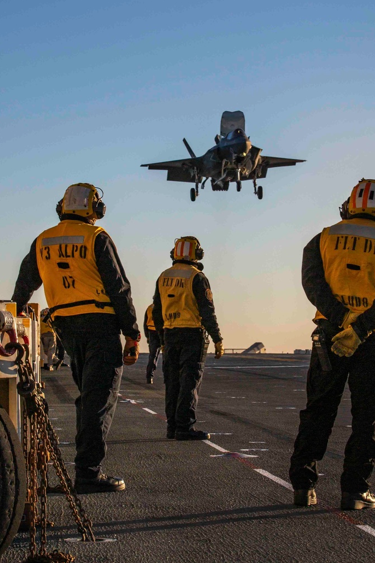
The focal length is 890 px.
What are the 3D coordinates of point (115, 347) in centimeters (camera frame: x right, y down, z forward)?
(-54, 49, 666)

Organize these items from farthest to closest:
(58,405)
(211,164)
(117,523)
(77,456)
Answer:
(211,164) → (58,405) → (77,456) → (117,523)

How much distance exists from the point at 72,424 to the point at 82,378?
477 cm

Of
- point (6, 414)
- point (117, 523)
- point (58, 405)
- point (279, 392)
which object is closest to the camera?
point (6, 414)

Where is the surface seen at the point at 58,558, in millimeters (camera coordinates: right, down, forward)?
(-652, 1395, 4488)

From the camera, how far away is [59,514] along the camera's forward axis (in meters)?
5.77

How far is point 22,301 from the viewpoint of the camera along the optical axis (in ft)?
22.7

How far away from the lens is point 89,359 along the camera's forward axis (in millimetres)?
6611

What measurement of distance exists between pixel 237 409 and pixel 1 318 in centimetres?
1018

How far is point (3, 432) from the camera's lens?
4205 millimetres

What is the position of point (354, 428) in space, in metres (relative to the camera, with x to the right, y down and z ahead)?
(1.16, 1.02, 6.21)

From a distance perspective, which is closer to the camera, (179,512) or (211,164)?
(179,512)

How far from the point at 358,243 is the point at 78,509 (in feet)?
8.78

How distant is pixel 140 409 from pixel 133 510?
842 cm

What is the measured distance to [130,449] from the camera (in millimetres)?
8973

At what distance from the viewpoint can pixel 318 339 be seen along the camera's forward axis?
248 inches

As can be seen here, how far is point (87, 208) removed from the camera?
677 centimetres

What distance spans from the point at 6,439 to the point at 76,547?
0.98 meters

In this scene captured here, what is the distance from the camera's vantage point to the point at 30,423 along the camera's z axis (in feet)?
15.1

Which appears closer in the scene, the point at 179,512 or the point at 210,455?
the point at 179,512

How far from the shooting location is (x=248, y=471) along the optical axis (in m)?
7.48

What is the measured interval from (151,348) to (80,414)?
40.0 ft

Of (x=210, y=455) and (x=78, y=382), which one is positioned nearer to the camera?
(x=78, y=382)
